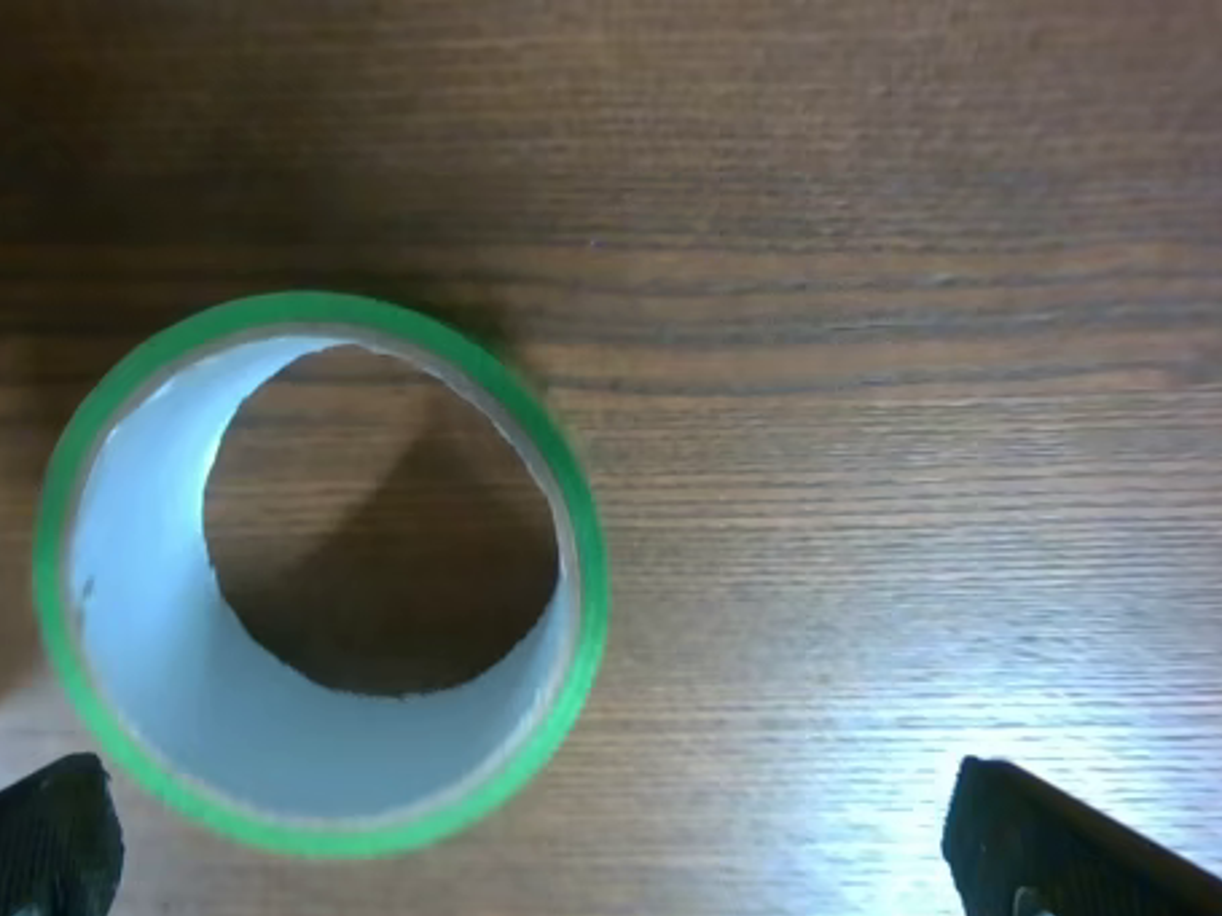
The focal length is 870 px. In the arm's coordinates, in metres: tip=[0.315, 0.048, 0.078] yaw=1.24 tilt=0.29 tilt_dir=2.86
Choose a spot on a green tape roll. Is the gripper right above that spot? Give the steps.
Green tape roll: pixel (318, 769)
Where the gripper would land: (544, 664)
Gap right in the image ≈ -0.042 m
Gap up in the image ≈ -0.027 m
Image right, in the arm's axes = (cos(yaw), sin(yaw)) = (cos(1.24), sin(1.24)) = (0.325, 0.946)
Image up, in the arm's axes = (-sin(yaw), cos(yaw)) = (-0.946, 0.325)
Move = gap right · image right + gap up · image up = -0.042 · (0.325, 0.946) + (-0.027) · (-0.946, 0.325) = (0.012, -0.049) m
Goal = tip + move = (0.315, 0.048) + (0.012, -0.049) = (0.327, -0.001) m
Distance to move = √(0.012² + (-0.049)²) = 0.050 m
Lined up (within 0.02 m)? 0.050 ≥ 0.02, so no
